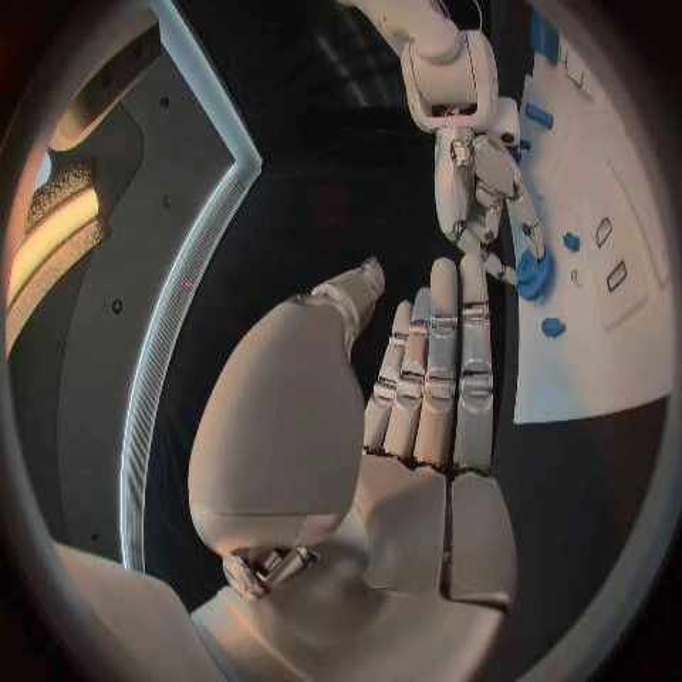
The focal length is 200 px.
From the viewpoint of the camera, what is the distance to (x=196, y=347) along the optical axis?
88.7 cm

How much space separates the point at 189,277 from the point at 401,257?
125.9 cm

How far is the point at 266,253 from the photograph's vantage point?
958 mm

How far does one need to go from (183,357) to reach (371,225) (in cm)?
118.8

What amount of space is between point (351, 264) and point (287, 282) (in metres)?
0.307

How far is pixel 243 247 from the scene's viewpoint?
1031mm

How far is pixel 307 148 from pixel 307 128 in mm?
143

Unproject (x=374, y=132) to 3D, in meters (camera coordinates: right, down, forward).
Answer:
(0.217, -1.210, 1.076)

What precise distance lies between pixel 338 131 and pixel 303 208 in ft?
2.324

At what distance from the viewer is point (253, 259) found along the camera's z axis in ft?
3.190

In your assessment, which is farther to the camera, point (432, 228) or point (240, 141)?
point (240, 141)

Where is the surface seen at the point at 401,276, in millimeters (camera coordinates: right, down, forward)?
(225, -204, 724)

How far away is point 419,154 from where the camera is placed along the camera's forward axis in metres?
0.903

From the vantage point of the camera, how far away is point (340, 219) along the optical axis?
89.2cm

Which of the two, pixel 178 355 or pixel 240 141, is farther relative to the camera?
pixel 240 141

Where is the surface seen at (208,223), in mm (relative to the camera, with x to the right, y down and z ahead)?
(-971, -667, 1069)

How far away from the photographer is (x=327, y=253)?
84.8cm

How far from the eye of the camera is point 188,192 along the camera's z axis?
36.59 inches

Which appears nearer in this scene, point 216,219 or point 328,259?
point 328,259

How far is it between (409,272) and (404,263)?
4.1cm

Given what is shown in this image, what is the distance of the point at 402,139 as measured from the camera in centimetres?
97.9
